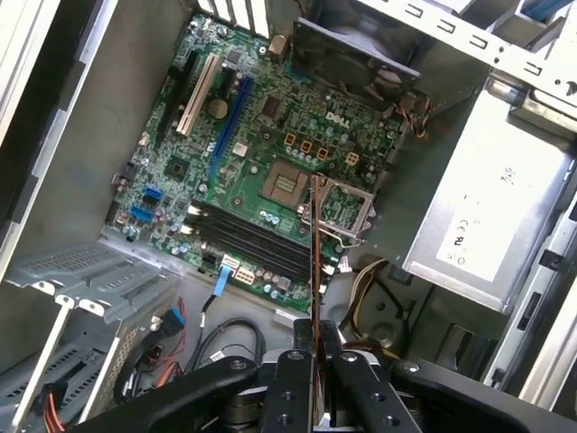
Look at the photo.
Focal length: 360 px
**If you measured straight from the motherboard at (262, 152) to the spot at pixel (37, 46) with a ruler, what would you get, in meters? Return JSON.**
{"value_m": 0.209}

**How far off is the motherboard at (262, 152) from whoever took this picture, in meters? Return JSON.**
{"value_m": 0.372}

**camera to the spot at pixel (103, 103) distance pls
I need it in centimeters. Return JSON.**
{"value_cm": 28.9}

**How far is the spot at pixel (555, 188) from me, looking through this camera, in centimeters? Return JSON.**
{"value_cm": 23.7}

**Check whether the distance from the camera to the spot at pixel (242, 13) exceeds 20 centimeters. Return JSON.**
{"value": true}

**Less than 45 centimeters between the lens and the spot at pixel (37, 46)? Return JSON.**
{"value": true}

